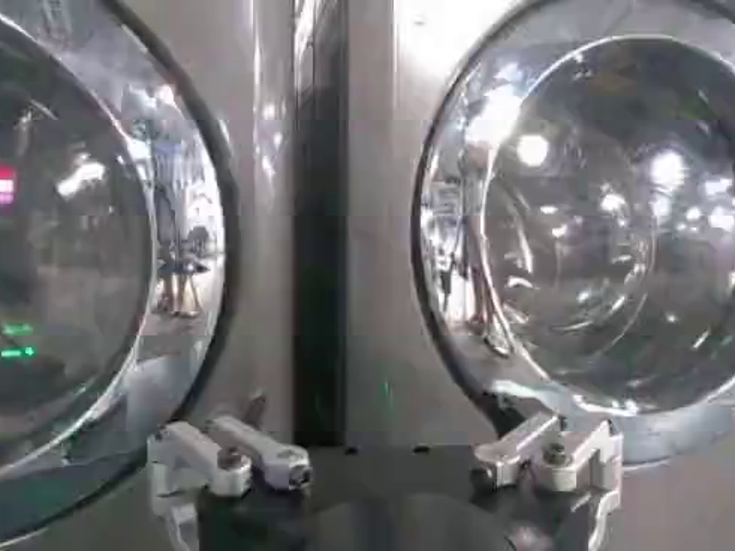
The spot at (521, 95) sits 0.571 m from the camera.
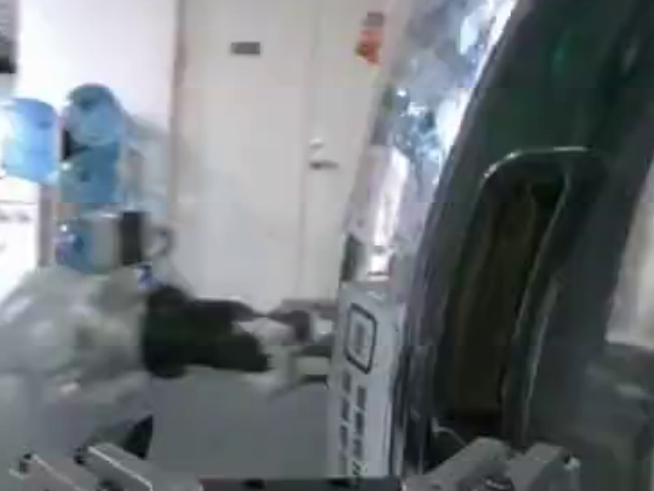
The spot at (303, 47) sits 3.194 m from the camera.
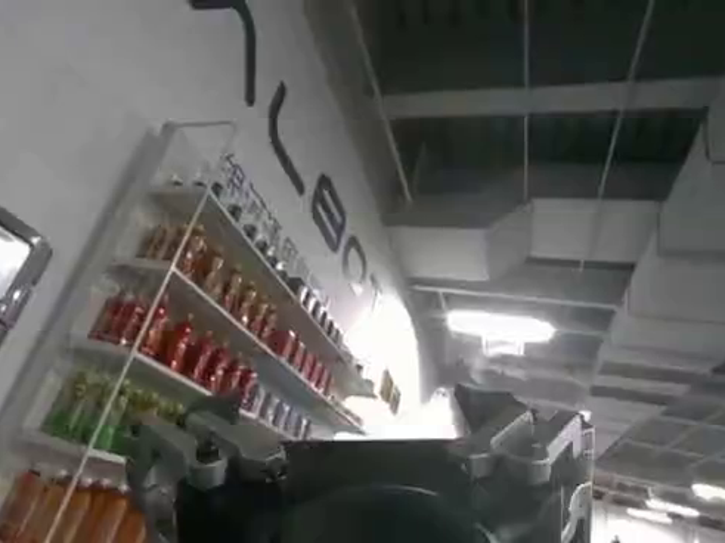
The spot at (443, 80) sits 3.954 m from the camera.
